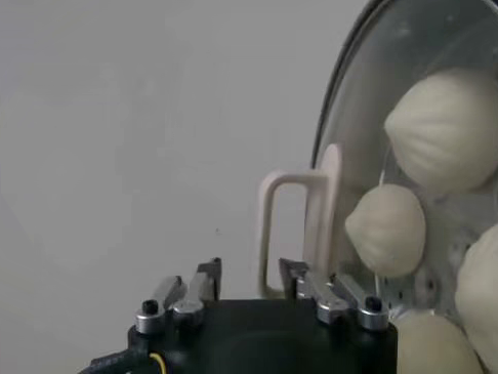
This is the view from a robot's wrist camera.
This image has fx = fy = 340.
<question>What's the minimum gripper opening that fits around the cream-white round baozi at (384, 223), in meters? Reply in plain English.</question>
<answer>A grasp on the cream-white round baozi at (384, 223) requires a jaw opening of about 0.059 meters.</answer>
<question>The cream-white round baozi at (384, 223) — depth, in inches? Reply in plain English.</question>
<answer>The cream-white round baozi at (384, 223) lies at roughly 10.3 inches from the camera.</answer>
